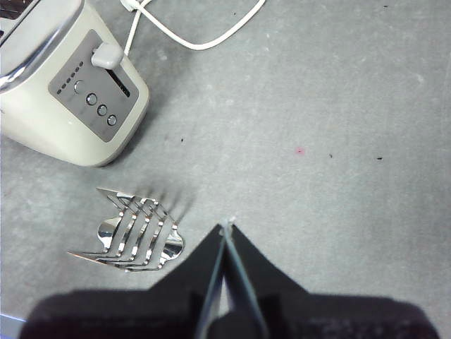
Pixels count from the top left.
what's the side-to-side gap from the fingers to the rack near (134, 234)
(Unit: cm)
Left 11.7 cm.

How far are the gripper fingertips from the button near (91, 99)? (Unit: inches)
11.4 in.

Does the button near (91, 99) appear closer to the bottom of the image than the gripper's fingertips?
No.

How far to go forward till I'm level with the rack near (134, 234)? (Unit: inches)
8.6 in.

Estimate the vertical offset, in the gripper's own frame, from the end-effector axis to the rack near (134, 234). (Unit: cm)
Down 14.3 cm.

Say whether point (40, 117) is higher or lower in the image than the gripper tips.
Higher.

